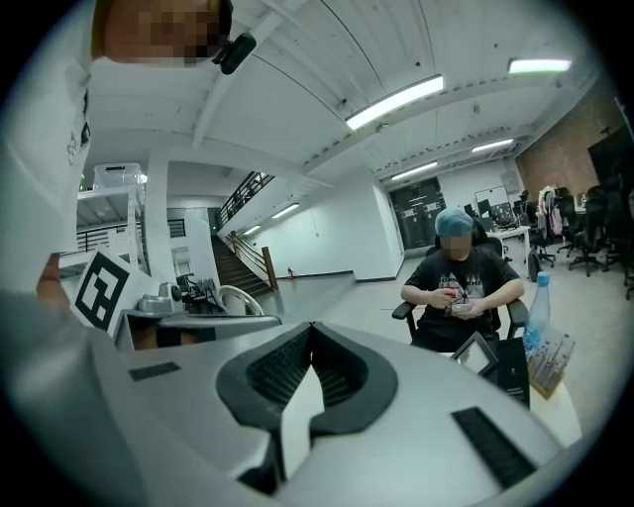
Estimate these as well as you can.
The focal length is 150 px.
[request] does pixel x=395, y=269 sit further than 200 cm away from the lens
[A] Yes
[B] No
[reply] [A]
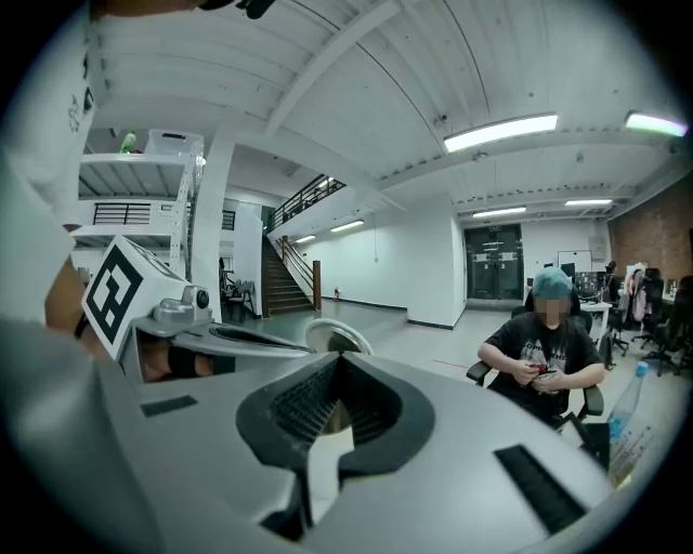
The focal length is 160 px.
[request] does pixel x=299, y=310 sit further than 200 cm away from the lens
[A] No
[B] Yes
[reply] [B]
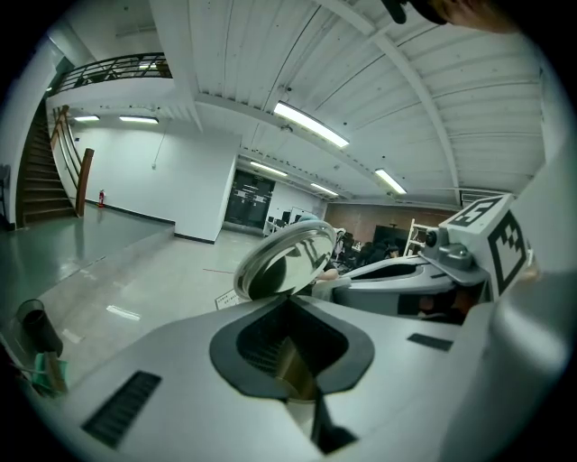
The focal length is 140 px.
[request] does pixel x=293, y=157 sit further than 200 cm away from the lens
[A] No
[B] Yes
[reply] [B]
